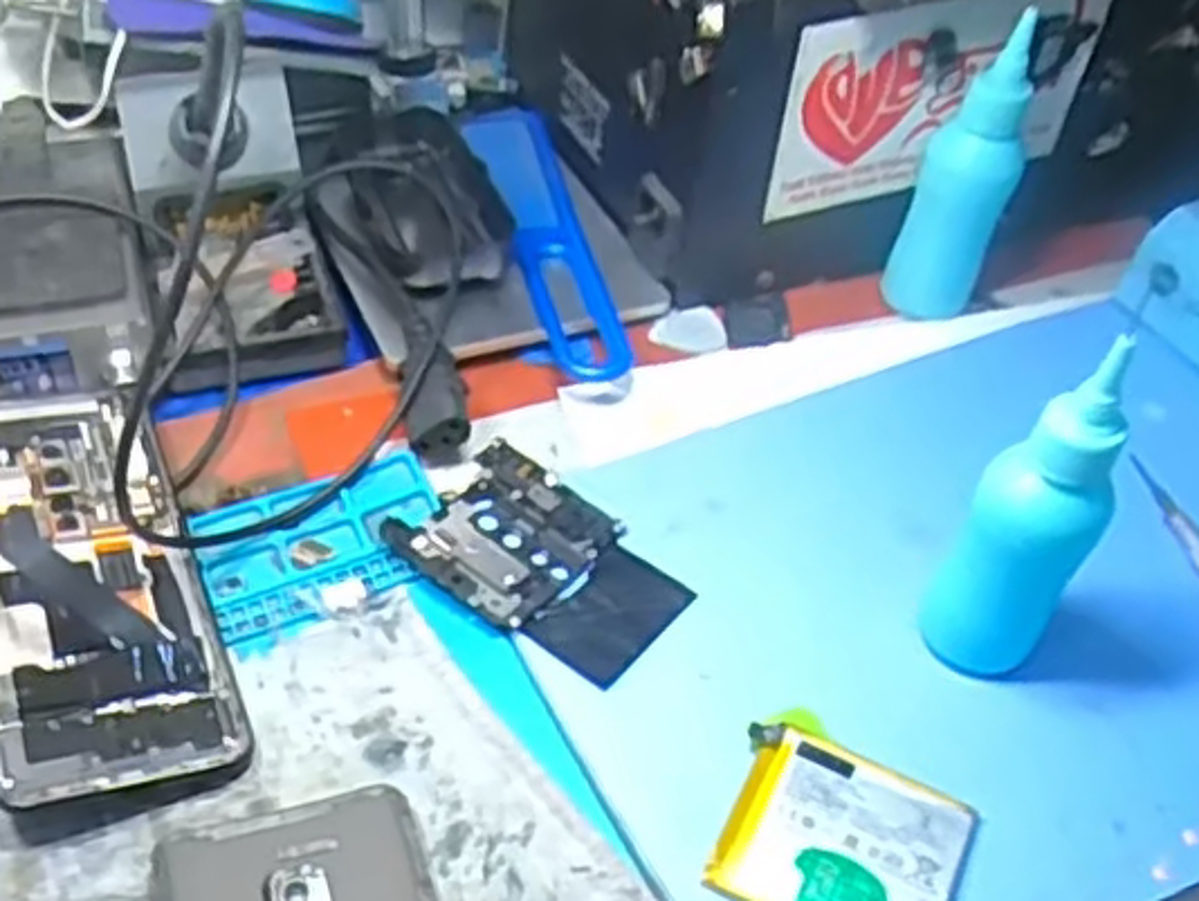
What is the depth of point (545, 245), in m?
0.53
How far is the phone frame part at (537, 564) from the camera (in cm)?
41.6
